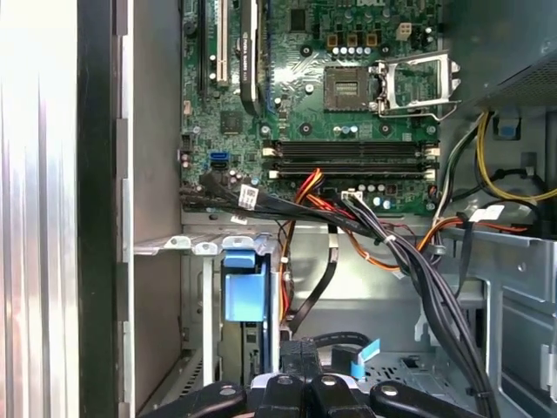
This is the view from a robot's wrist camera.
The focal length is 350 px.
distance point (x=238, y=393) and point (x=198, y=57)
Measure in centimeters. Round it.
Approximately 31 cm.

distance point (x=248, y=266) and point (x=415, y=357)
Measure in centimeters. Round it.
Approximately 25 cm.

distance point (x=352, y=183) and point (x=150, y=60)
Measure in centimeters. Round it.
Approximately 20 cm.

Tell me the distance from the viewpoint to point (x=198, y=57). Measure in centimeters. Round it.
It's 33 cm away.

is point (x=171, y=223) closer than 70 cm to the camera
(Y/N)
Y

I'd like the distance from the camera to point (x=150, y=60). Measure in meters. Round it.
Roughly 0.26 m.

